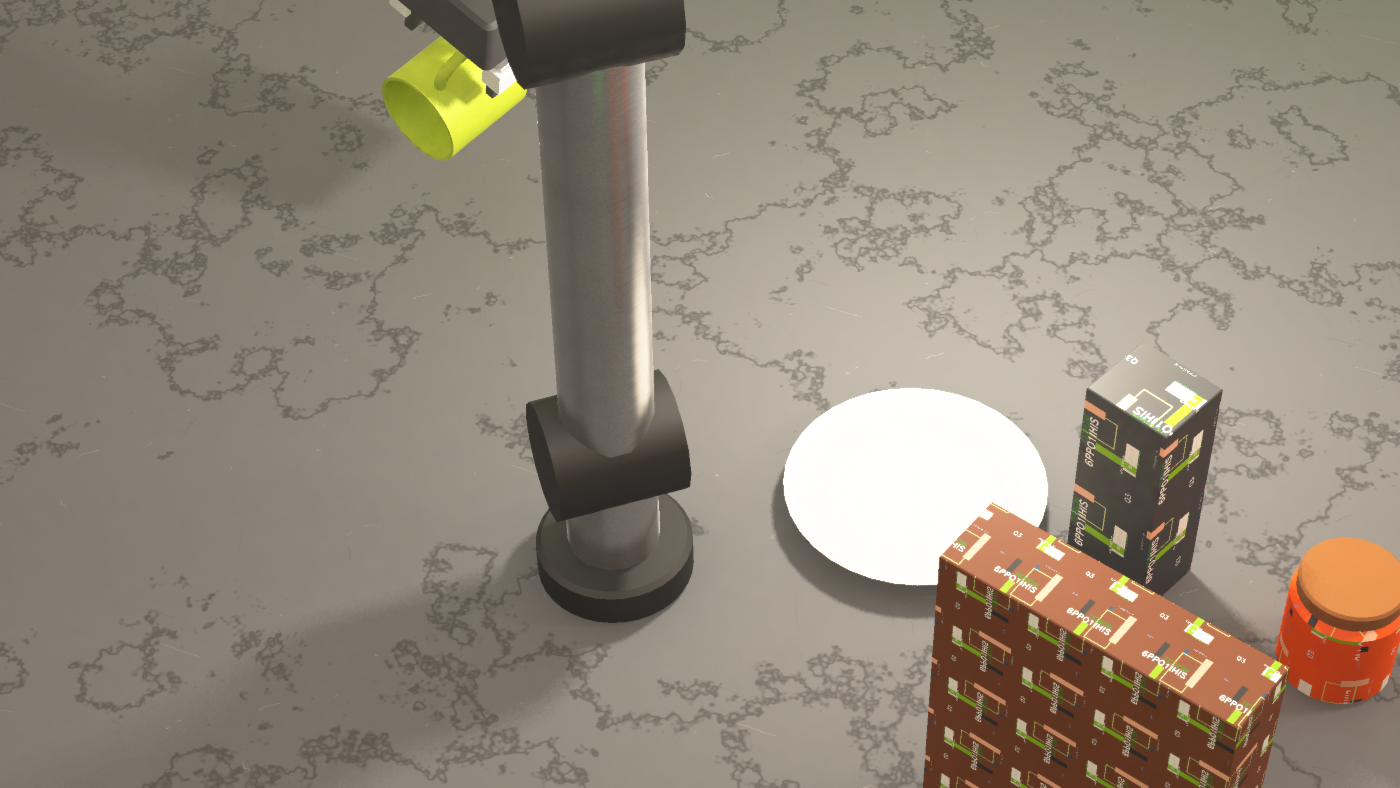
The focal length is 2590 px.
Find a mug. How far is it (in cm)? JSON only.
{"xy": [443, 100], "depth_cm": 206.9}
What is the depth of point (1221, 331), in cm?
208.6
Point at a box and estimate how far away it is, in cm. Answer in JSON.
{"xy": [1144, 467], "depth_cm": 178.0}
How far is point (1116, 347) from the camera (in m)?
2.076
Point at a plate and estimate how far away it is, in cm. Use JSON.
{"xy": [907, 479], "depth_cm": 197.8}
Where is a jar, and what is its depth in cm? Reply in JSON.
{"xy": [1342, 621], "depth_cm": 176.3}
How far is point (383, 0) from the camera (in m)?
2.408
